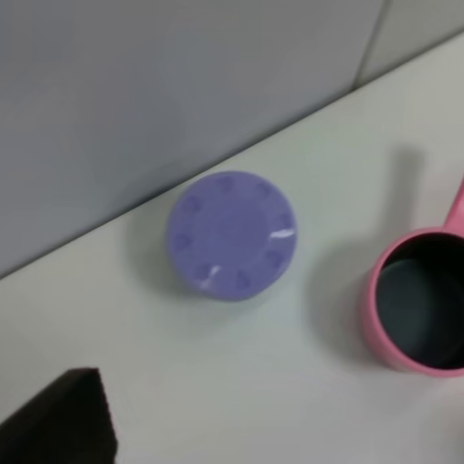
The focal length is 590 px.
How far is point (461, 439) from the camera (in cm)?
36.2
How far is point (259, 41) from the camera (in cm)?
30.2
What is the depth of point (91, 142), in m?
0.295
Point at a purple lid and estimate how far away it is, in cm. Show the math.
Location: (230, 237)
Opposite edges: (185, 280), (277, 188)
Span in the image = √((277 − 185)² + (280 − 188)²) = 130 px
Actual span ≈ 7.5 cm
Distance from the camera = focal length × actual span ÷ span in the image = 590 × 7.5 ÷ 130 = 34.0 cm
